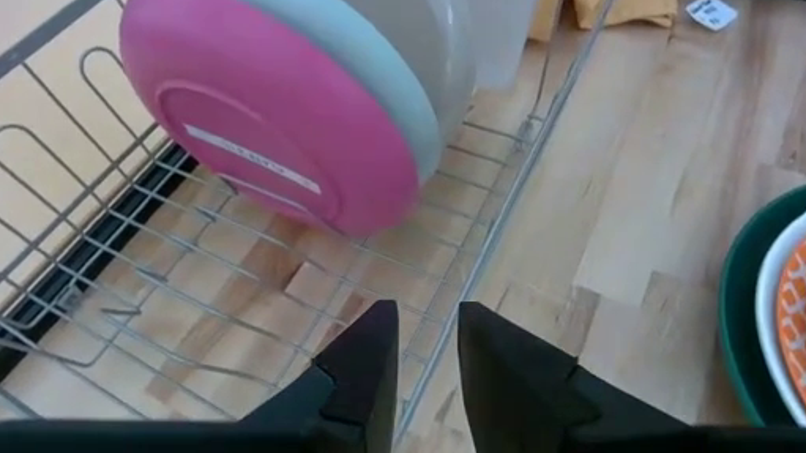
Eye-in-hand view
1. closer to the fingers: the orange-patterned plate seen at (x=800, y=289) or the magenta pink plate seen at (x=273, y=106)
the magenta pink plate
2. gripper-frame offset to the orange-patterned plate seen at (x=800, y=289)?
22.4 cm to the right, 6.9 cm down and 15.9 cm forward
